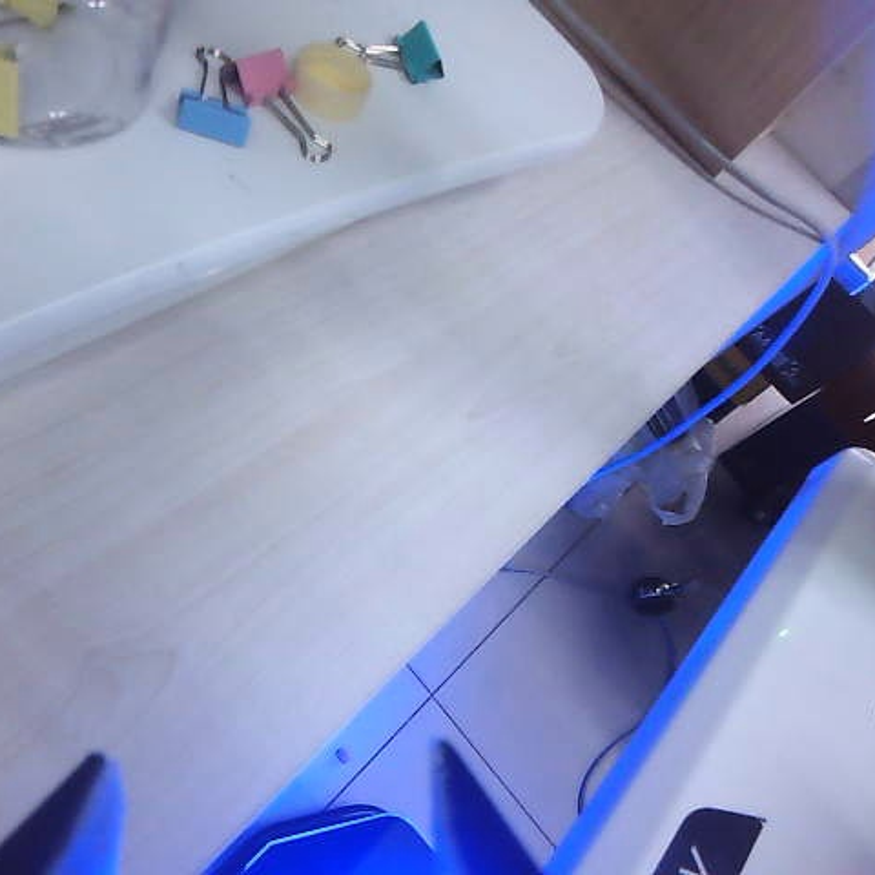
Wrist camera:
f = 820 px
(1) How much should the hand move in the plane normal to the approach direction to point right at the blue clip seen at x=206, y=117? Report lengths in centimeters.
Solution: 4.7 left; 3.5 up
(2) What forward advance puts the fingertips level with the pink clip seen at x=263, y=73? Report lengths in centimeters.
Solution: 29.0
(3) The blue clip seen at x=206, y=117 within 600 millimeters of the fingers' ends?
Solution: yes
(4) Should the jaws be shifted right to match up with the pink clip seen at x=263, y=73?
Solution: no
